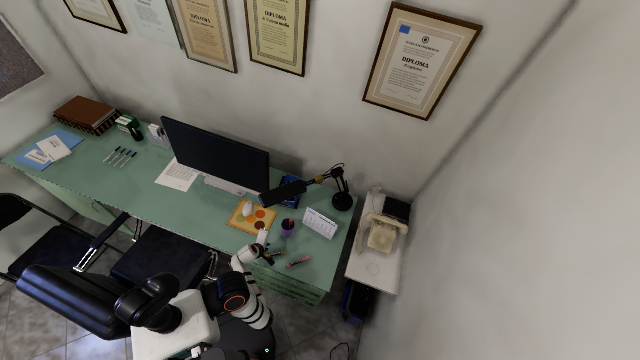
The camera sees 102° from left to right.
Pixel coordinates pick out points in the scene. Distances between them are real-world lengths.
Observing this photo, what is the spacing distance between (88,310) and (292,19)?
4.737 feet

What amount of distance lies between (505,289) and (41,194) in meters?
2.721

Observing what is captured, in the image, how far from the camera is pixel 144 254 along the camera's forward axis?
162.2cm

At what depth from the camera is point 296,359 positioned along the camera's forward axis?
1.815m

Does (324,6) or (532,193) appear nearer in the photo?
(532,193)

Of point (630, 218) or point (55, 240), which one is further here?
point (55, 240)

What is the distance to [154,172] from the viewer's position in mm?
1636

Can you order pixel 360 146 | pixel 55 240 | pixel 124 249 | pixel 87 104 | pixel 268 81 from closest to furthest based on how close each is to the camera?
pixel 268 81
pixel 360 146
pixel 55 240
pixel 87 104
pixel 124 249

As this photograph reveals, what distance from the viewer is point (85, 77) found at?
6.126 ft

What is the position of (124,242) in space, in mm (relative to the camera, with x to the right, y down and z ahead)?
(-1592, 509, 2126)

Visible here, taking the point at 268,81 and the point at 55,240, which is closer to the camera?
the point at 268,81

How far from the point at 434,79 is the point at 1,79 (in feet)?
7.459

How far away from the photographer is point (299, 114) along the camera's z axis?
1.487 meters

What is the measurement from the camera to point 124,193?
153.2 centimetres

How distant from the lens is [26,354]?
1.665 meters

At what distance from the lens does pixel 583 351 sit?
1.427 ft

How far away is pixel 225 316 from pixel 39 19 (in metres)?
2.103

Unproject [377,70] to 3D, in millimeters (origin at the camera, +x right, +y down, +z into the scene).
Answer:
(248, -472, 1125)

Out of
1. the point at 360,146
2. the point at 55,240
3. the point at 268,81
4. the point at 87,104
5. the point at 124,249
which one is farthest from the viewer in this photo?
the point at 124,249

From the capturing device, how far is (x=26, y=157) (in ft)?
5.200

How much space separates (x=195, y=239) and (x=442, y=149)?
4.601ft

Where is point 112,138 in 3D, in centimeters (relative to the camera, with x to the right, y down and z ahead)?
(-138.9, -27.8, 174.7)

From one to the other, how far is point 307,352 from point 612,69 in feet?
6.791
